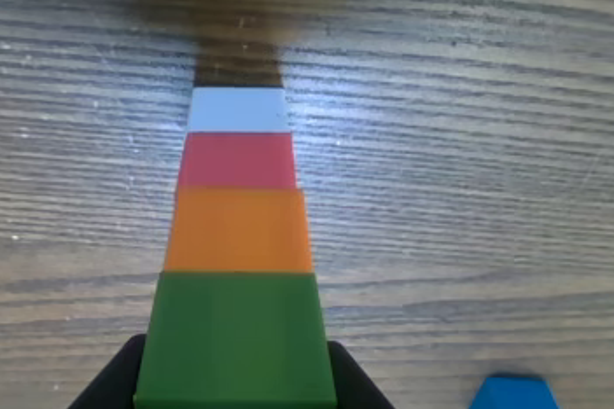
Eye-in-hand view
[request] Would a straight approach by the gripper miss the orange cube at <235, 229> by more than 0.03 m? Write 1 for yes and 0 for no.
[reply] 0
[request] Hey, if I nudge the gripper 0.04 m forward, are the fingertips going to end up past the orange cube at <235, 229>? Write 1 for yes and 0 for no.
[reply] 1
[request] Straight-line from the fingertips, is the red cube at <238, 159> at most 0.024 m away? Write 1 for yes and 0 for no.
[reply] 0
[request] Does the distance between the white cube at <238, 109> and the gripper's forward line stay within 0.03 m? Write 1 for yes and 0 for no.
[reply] 1
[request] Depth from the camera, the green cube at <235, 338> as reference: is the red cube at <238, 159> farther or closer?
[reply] Farther
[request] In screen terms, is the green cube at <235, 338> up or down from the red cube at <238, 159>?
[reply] Down
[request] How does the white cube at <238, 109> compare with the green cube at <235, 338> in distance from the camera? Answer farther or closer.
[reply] Farther
